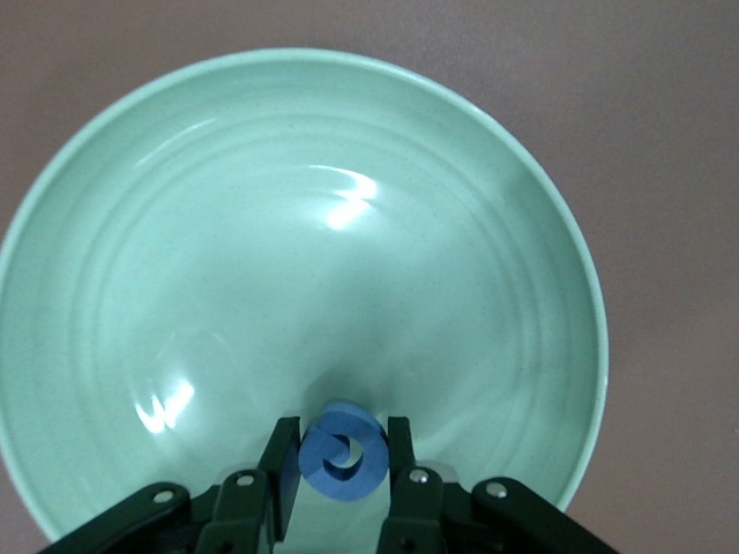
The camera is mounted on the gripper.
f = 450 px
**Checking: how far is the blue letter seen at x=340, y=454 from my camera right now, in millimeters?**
About 145 millimeters.

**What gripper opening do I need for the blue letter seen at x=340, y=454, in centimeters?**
Looks like 2.9 centimeters.

